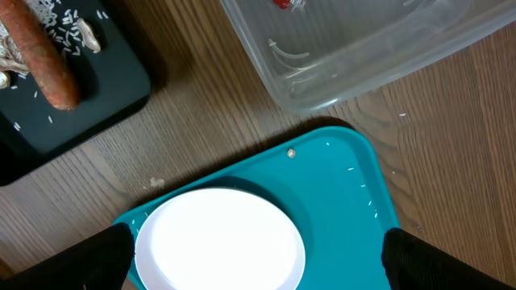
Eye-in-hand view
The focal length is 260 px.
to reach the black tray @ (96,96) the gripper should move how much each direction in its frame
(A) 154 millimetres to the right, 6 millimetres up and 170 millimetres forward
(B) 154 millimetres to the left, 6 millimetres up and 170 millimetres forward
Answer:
(B) 154 millimetres to the left, 6 millimetres up and 170 millimetres forward
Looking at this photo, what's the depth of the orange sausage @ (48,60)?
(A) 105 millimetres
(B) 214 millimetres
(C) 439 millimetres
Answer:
(B) 214 millimetres
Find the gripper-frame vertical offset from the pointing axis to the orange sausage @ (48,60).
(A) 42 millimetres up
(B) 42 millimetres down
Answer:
(A) 42 millimetres up
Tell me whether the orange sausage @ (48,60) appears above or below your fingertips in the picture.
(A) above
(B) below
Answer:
(A) above
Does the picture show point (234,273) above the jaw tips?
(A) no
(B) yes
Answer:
(A) no
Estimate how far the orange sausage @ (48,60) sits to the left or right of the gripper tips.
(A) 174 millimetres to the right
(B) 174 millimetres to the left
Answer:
(B) 174 millimetres to the left
